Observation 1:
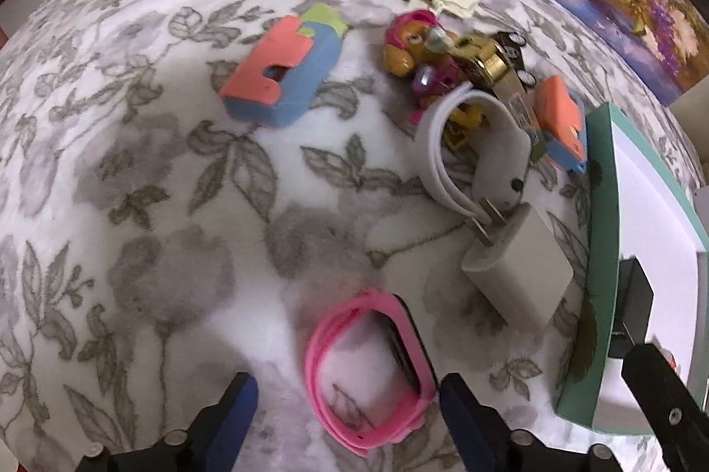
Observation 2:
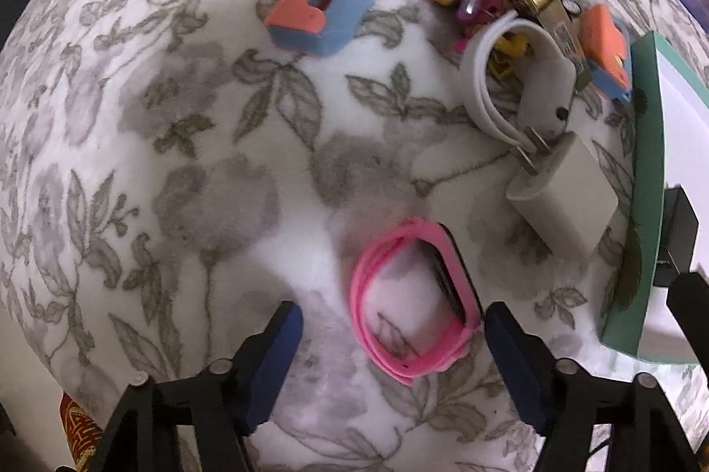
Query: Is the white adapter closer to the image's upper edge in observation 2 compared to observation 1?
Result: yes
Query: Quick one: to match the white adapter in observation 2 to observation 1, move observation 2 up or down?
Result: down
